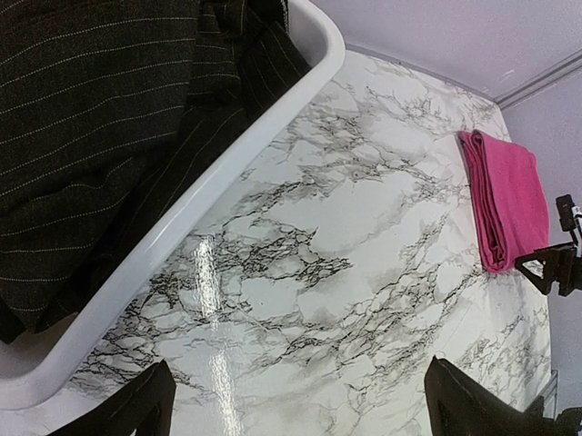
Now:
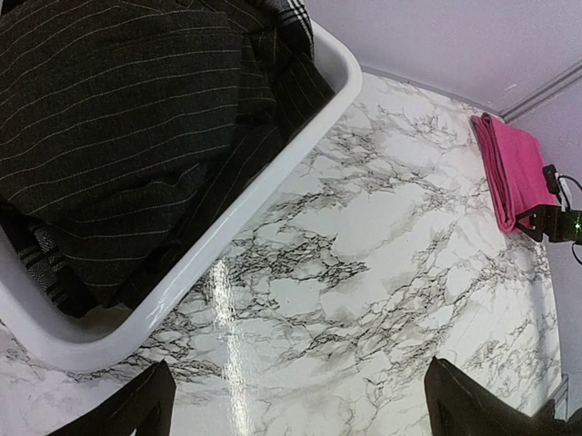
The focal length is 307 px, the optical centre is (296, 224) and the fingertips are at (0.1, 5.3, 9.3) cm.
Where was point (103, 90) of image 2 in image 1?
[20, 74]
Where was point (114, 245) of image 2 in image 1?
[33, 263]
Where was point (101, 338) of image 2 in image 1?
[36, 366]
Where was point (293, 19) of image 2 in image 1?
out of view
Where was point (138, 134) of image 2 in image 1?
[60, 125]
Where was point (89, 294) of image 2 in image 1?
[15, 318]
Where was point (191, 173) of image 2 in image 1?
[121, 171]
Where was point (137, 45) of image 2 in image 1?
[62, 16]
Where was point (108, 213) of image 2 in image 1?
[22, 225]
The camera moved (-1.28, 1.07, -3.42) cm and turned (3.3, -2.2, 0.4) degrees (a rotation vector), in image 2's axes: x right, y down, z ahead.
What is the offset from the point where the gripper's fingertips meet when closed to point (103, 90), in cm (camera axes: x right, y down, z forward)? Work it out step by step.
In image 1: (20, 74)
Lens distortion: too large to triangulate
Estimated depth ≈ 11.7 cm
Right of the camera ≈ -9.2 cm
Down from the camera ≈ -6.4 cm
Offset = (right, down, depth) - fingertips = (-9.2, -6.4, 11.7) - (0.1, 5.3, 9.3) = (-9.3, -11.7, 2.4) cm
Between the fingers? no
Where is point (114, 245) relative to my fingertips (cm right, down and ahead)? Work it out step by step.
In image 1: (33, 263)
Lens distortion: too large to triangulate
Estimated depth ≈ 12.3 cm
Right of the camera ≈ -8.3 cm
Down from the camera ≈ 1.0 cm
Offset = (right, down, depth) - fingertips = (-8.3, 1.0, 12.3) - (0.1, 5.3, 9.3) = (-8.4, -4.3, 3.0) cm
Between the fingers? no
